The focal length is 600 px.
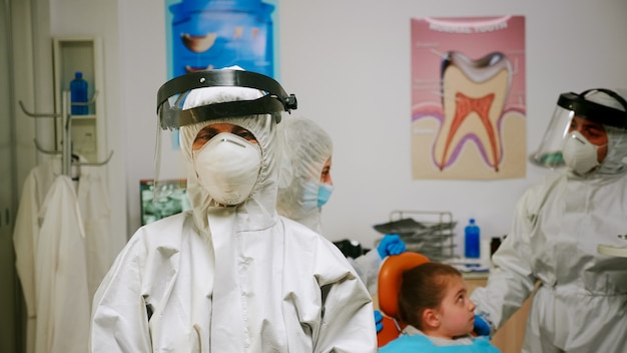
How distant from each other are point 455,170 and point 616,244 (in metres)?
1.43

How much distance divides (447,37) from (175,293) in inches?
110

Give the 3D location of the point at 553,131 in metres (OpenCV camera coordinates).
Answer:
(1.02, -0.19, 2.53)

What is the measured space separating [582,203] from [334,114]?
165 centimetres

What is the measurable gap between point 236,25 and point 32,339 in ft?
6.81

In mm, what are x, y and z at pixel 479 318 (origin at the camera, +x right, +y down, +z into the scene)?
(644, 551, 2314)

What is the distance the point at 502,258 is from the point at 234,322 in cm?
166

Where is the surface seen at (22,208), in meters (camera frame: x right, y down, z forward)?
(-1.43, 0.15, 2.92)

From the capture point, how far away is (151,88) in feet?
11.8

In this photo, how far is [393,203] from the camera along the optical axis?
3715 millimetres

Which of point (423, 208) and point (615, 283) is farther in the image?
point (423, 208)

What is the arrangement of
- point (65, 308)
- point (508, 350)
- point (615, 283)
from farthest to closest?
point (508, 350) > point (65, 308) > point (615, 283)

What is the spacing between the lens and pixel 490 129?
3695 millimetres

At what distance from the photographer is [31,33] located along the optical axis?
3170 mm

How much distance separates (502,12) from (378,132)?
1058 millimetres

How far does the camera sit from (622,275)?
233cm

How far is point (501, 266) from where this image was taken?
105 inches

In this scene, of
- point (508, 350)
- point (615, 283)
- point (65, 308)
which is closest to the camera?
point (615, 283)

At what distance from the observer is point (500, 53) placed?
368 centimetres

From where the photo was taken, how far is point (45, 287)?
2.86m

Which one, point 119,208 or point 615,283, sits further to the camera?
point 119,208

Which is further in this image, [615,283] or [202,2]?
[202,2]

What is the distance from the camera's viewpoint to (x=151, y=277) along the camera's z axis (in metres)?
1.37
